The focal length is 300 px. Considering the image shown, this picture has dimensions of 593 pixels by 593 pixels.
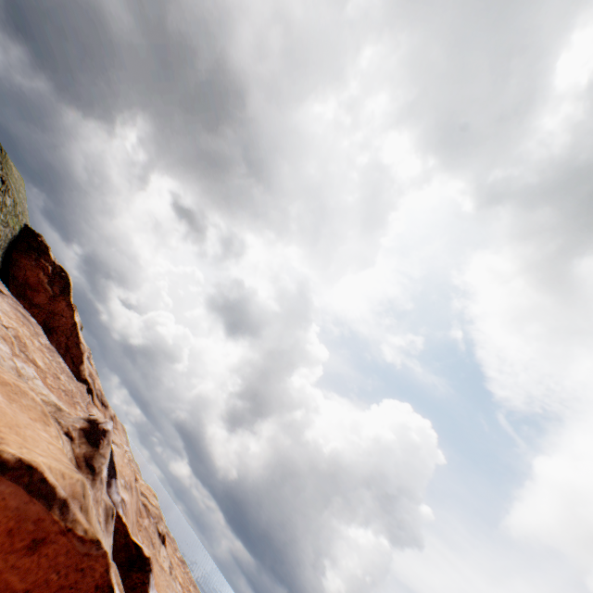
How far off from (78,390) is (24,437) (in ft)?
88.6

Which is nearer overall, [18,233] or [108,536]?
[108,536]

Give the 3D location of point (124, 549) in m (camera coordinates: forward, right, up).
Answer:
(25.36, -14.70, -21.67)

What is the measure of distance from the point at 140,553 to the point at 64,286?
38.6 m

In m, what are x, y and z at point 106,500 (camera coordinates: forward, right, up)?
(21.72, -13.95, -14.97)

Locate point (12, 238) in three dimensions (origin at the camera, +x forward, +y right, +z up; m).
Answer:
(42.16, -40.38, 8.23)

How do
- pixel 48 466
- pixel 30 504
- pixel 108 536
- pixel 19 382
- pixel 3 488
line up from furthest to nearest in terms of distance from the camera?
pixel 108 536 > pixel 19 382 > pixel 48 466 > pixel 30 504 > pixel 3 488

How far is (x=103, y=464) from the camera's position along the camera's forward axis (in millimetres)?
21984

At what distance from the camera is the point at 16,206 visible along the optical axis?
42.8 meters

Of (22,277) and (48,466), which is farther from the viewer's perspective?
(22,277)

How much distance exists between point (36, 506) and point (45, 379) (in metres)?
24.7

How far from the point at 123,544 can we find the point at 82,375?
30.7m

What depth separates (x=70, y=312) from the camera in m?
45.1

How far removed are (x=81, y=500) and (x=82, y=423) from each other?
56.1ft

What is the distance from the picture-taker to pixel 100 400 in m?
51.6

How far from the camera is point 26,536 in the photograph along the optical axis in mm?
7223

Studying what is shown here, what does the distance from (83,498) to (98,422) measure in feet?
58.1

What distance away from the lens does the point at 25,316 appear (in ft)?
101

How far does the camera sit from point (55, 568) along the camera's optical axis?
7.87 metres

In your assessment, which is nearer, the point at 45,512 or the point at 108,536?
the point at 45,512

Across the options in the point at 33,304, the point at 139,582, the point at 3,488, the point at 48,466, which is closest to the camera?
the point at 3,488

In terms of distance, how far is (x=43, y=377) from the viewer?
2602 cm

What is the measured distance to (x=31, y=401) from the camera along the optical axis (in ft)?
37.4
